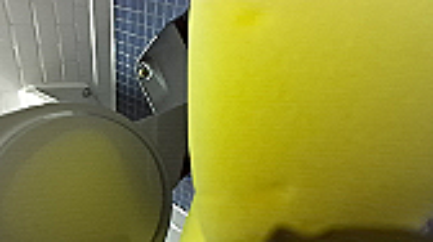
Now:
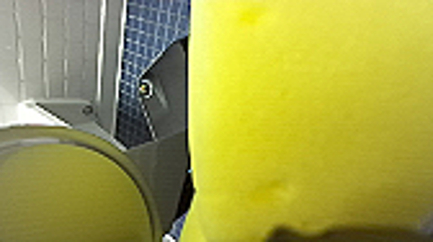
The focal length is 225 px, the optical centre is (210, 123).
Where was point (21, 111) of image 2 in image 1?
[23, 97]
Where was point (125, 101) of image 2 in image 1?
[120, 81]
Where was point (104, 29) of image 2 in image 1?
[93, 11]
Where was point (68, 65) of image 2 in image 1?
[62, 49]
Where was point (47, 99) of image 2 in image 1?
[46, 83]
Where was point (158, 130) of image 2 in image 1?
[157, 106]
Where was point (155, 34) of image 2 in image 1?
[146, 11]
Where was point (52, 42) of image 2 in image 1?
[44, 26]
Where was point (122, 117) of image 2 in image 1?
[120, 96]
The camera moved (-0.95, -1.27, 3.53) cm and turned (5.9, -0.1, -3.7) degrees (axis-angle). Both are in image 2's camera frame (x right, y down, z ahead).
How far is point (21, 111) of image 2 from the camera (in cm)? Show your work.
In image 1: (23, 97)
Lens distortion: small
Corrected for the turn = (23, 97) rotated by (-5.9, 0.1, 3.7) degrees = (27, 108)
Disparity in x = 27 − 21 = 6 px, too small to triangulate
Depth ≈ 88.3 cm
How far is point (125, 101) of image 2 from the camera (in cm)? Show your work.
In image 1: (120, 81)
Lens distortion: small
Corrected for the turn = (120, 81) rotated by (-5.9, 0.1, 3.7) degrees = (124, 99)
Disparity in y = 99 − 101 = -2 px, too small to triangulate
Depth ≈ 119.3 cm
